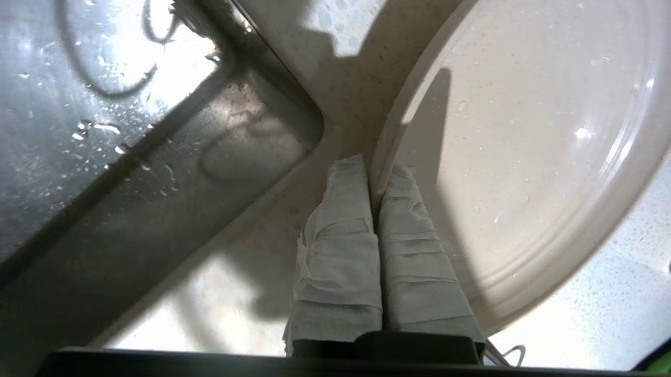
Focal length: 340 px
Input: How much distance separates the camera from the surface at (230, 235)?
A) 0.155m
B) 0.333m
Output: A)
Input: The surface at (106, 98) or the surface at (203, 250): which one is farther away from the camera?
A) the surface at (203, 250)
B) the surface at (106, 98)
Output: B)
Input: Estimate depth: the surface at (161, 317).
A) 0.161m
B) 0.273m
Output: A)
